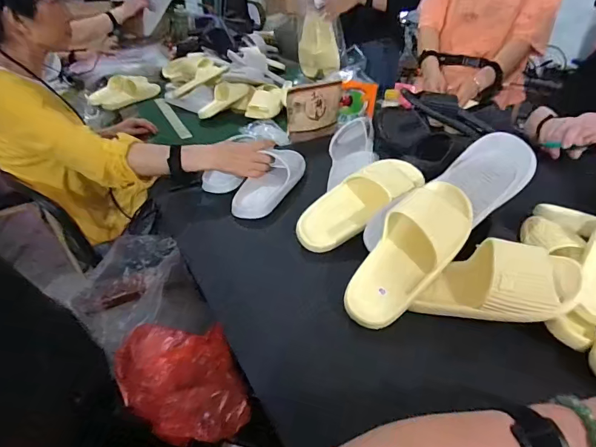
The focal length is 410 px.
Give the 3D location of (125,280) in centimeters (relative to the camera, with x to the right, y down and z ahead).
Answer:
(-35.5, 11.6, 83.4)

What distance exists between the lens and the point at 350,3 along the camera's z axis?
1638 mm

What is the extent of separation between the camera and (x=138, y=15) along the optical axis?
1.919m

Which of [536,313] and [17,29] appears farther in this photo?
[17,29]

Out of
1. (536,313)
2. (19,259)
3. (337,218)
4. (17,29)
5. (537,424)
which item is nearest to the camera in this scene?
(537,424)

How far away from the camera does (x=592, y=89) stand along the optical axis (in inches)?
42.73

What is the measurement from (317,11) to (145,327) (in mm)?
1490

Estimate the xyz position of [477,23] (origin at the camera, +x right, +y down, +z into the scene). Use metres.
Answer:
(0.551, -0.614, 1.245)

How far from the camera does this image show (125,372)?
2.221ft

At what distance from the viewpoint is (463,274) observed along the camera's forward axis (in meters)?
0.579

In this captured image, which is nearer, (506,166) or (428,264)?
(428,264)

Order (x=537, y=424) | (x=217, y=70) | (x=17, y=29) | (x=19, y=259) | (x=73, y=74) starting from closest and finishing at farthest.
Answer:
(x=537, y=424) → (x=17, y=29) → (x=217, y=70) → (x=19, y=259) → (x=73, y=74)

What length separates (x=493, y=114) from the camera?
3.247ft

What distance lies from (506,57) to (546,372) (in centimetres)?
96.5

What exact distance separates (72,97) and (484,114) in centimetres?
166.8

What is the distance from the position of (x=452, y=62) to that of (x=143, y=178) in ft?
3.360

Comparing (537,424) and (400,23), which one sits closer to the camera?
(537,424)

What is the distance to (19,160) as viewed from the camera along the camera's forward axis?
0.899 meters

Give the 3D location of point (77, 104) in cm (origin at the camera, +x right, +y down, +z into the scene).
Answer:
(-94.1, -50.9, 173.7)

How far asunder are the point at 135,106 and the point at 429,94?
3.646ft

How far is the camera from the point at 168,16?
2245mm

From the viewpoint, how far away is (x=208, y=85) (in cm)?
151.1

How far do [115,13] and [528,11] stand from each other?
167.0 cm
